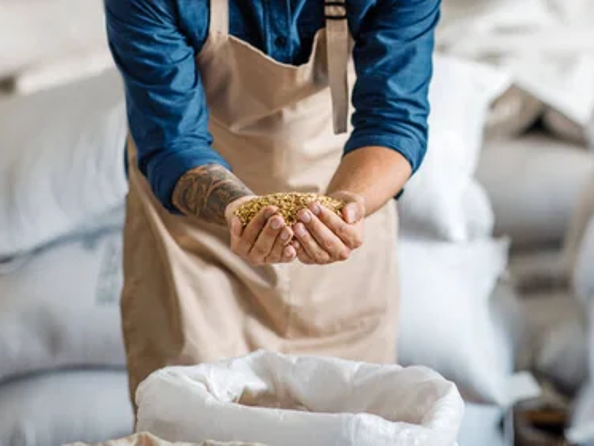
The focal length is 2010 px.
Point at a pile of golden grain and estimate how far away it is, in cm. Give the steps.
Location: (285, 206)
Opposite edges: (236, 209), (343, 203)
Size in pixels = √((343 − 236)² + (209 − 203)²) = 107 px
True size ≈ 14.5 cm
Distance from the camera = focal length × true size / size in pixels = 2010 × 14.5 / 107 = 272.4 cm
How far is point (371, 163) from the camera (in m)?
2.904
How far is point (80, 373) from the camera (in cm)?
377.7
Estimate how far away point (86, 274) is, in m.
3.791
